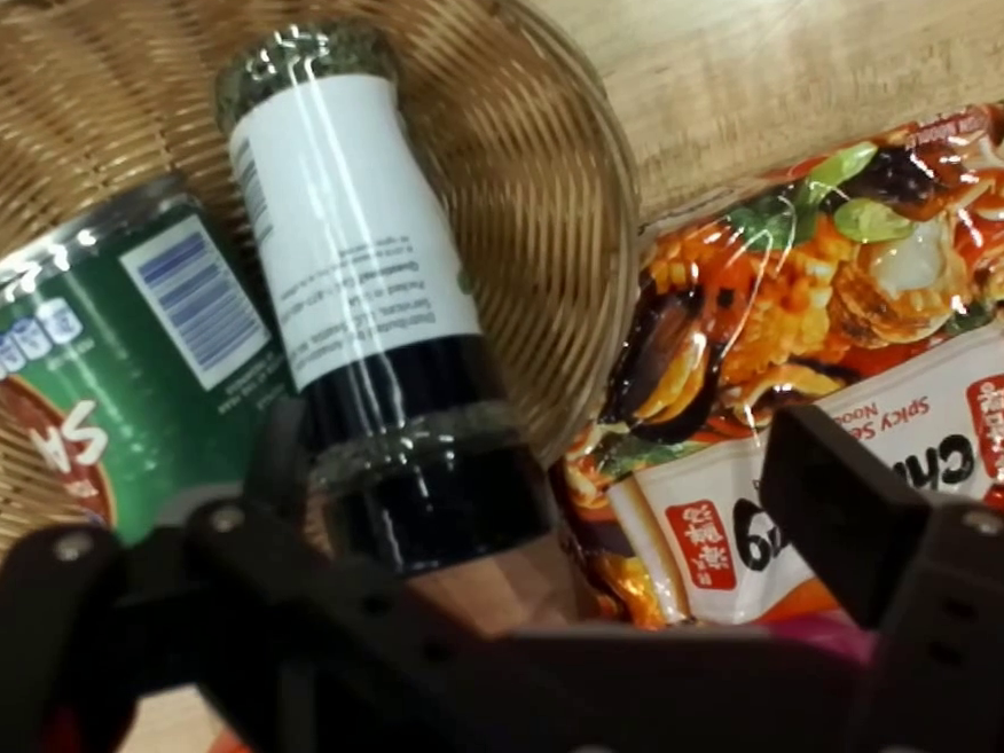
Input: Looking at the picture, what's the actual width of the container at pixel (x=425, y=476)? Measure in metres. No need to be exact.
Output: Approx. 0.04 m
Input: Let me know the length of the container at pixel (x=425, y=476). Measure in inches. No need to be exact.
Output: Approx. 5 in
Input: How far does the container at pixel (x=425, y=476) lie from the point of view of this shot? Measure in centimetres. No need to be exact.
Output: Approx. 17 cm
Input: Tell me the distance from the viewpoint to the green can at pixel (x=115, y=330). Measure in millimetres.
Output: Approx. 180 mm
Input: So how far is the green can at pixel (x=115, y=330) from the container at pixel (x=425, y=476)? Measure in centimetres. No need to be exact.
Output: Approx. 7 cm
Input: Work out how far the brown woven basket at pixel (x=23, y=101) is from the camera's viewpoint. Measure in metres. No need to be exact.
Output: Approx. 0.21 m
